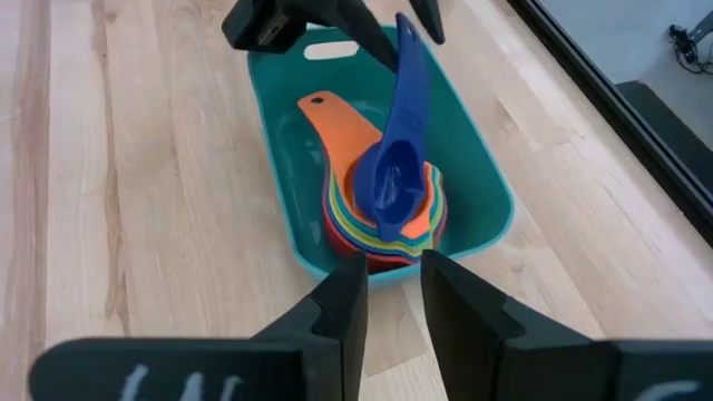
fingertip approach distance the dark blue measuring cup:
108 mm
